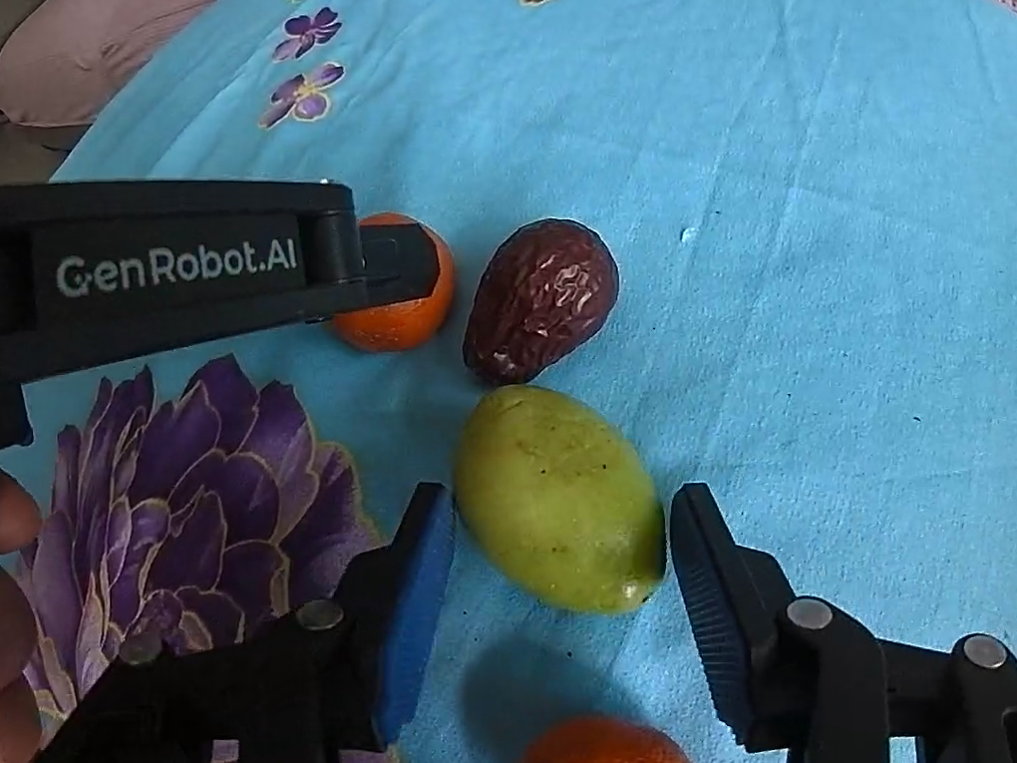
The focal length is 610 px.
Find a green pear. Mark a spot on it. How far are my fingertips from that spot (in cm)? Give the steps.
Where the fingertips would meet: at (561, 511), depth ≈ 12.9 cm
Green pear: at (556, 496), depth ≈ 11.0 cm
Ahead = object depth - fingertip depth = 11.0 - 12.9 = -1.9 cm
Right of the fingertips ≈ -0.1 cm
Down from the fingertips ≈ -0.8 cm
Total distance = sqrt(ahead^2 + right^2 + down^2) = sqrt((-1.9)^2 + (-0.1)^2 + (-0.8)^2) = 2.1 cm
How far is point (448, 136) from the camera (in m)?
0.21
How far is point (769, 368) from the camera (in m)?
0.14
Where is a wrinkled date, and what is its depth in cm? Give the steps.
Location: (545, 293)
Edge pixels: (462, 349), (606, 246)
Size in the image = sqrt((606 - 462)^2 + (349 - 246)^2) = 177 px
True size ≈ 4.3 cm
Distance from the camera = focal length * true size / size in the image = 610 * 4.3 / 177 = 14.8 cm
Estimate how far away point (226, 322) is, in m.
0.06
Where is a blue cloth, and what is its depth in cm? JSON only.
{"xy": [871, 198], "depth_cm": 16.1}
